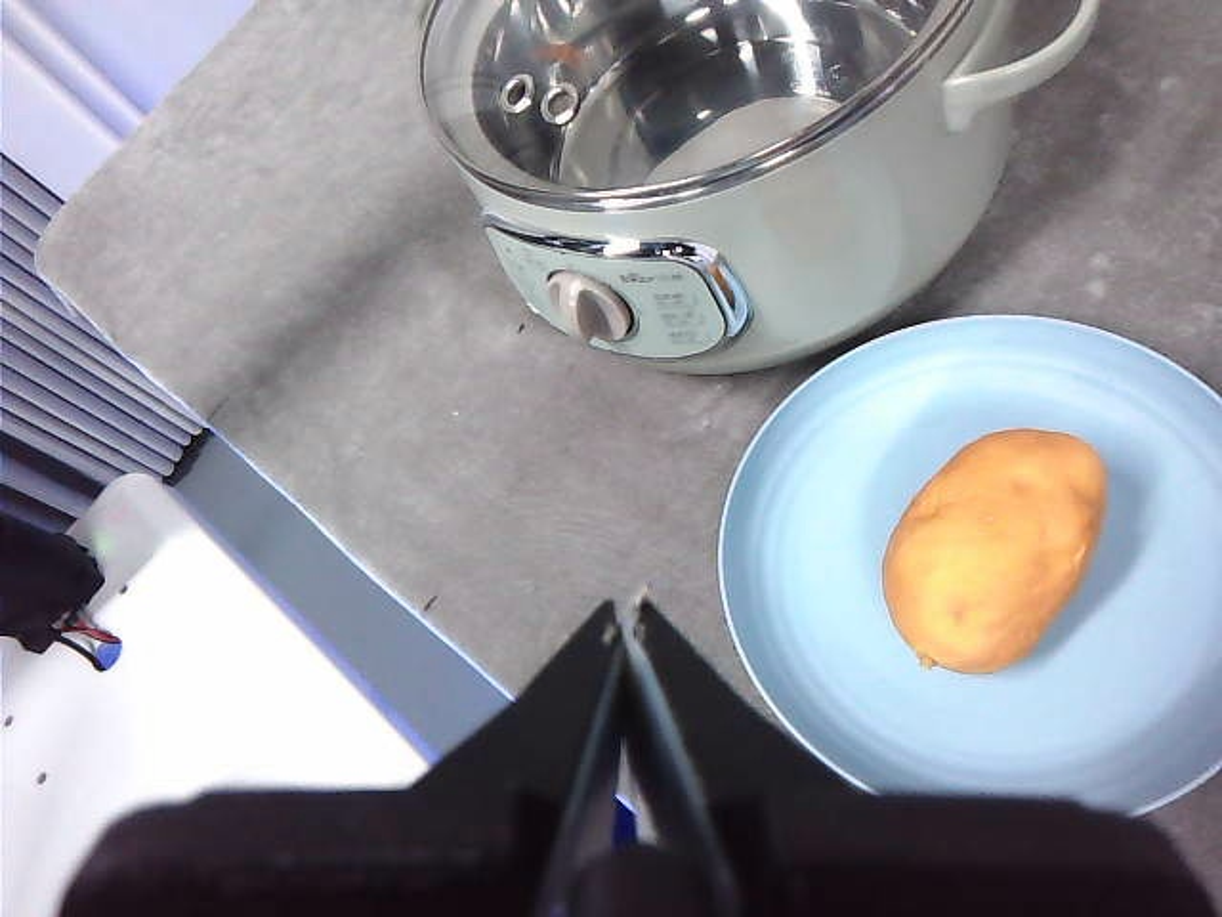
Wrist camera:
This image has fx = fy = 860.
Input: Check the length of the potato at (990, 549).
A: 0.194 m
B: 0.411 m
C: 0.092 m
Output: C
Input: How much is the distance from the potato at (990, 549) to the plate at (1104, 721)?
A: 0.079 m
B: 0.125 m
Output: A
